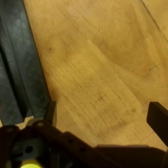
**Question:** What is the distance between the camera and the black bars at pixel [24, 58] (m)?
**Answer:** about 0.184m

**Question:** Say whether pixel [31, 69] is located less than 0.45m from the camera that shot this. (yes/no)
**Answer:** yes

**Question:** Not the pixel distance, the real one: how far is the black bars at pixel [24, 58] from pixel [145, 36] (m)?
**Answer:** about 0.149m

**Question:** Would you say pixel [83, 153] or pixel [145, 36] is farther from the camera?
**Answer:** pixel [145, 36]

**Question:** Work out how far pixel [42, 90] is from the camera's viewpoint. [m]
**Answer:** about 0.196m

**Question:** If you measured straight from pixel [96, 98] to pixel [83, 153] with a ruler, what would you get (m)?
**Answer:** about 0.148m

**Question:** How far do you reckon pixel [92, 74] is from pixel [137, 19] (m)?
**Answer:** about 0.086m

